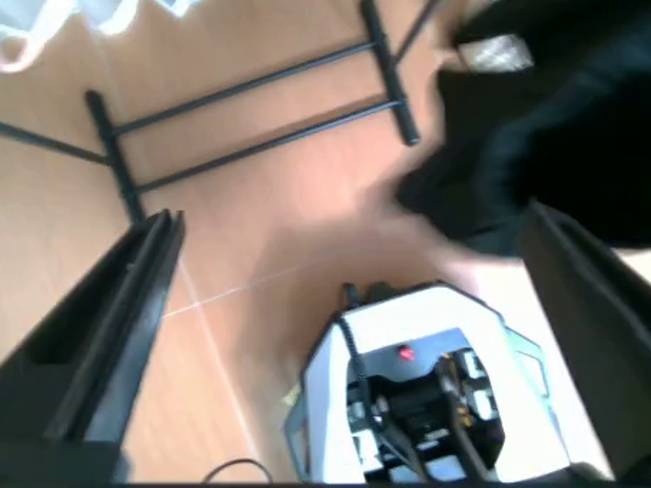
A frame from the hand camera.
distance camera to the surface at (438, 295) (m) ... 1.0
deeper of the surface at (467, 305) and the surface at (407, 105) ... surface at (407, 105)
Euclidean distance the surface at (407, 105) to the surface at (366, 282) (m) ... 0.5
the surface at (366, 282) depth value (m) ... 1.3
camera depth of the surface at (193, 215) (m) ... 1.2
straight-line distance the surface at (438, 295) to the surface at (193, 215) (m) ... 0.7
the surface at (359, 45) depth estimate (m) ... 1.2
the surface at (99, 206) camera depth (m) ... 1.2
